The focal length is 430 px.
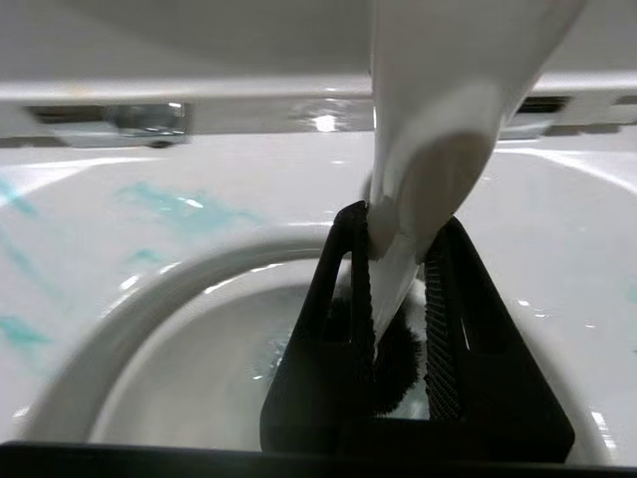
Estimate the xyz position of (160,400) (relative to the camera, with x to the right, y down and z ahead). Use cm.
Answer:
(-10.2, 10.6, 29.0)

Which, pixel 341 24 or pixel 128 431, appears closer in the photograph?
pixel 341 24

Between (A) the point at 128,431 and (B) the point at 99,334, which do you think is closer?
(B) the point at 99,334

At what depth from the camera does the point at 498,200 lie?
204mm

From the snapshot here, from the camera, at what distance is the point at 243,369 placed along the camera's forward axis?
1.105ft

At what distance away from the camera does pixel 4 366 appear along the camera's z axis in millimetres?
206

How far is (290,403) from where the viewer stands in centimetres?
7.5

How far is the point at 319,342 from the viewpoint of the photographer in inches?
3.42

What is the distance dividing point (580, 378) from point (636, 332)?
0.035m

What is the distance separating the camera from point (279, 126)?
20.7 centimetres

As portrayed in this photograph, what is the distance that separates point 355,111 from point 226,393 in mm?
235

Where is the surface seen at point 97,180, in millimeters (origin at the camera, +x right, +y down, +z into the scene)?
(-105, -28, 214)

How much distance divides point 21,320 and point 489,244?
222 mm

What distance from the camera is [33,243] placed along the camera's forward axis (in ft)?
0.696

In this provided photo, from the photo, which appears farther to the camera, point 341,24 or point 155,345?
point 155,345

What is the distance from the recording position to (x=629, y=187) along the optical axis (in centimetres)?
20.2

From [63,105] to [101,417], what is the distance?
173 mm
